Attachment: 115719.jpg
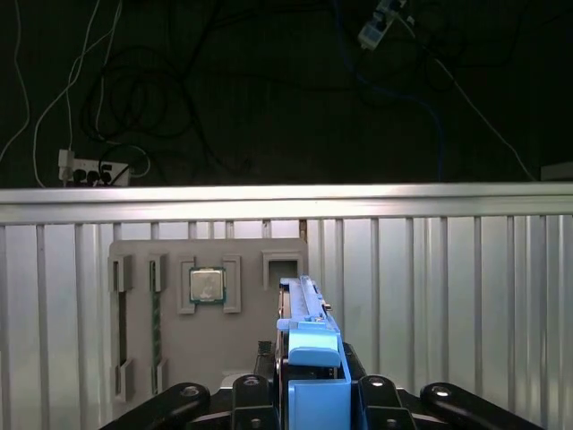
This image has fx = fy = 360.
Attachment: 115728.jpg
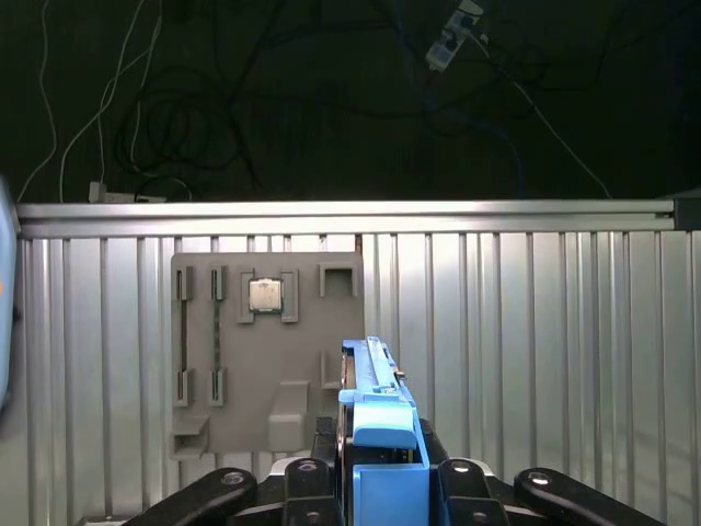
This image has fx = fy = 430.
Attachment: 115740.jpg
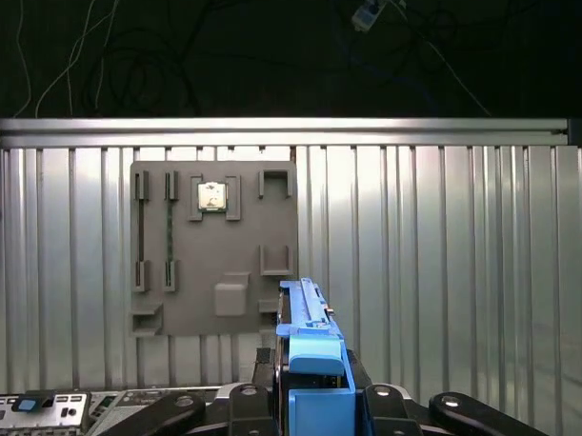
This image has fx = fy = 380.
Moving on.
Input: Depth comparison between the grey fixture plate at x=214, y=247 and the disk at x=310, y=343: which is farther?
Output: The grey fixture plate.
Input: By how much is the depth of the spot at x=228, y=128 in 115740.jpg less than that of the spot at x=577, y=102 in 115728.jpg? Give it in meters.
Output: 0.881 m.
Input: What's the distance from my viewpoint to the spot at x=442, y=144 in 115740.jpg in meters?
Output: About 0.502 m.
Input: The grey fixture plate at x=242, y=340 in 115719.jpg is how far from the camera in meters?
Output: About 0.374 m.
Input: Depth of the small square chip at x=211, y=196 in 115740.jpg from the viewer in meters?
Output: About 0.459 m.
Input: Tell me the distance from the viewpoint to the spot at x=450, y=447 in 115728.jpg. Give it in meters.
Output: About 0.492 m.
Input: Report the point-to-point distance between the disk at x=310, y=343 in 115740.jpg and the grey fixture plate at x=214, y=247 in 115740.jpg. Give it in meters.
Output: About 0.359 m.
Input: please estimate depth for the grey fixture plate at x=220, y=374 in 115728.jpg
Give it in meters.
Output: About 0.450 m.
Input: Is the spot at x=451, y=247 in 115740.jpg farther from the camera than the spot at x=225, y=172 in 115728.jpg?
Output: No.
